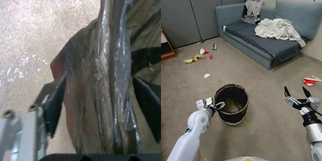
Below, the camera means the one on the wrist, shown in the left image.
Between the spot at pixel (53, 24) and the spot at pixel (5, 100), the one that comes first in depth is the spot at pixel (5, 100).
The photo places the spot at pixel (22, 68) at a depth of 288 mm.
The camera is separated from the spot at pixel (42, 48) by 305 mm.
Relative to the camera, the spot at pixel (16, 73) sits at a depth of 284 mm.
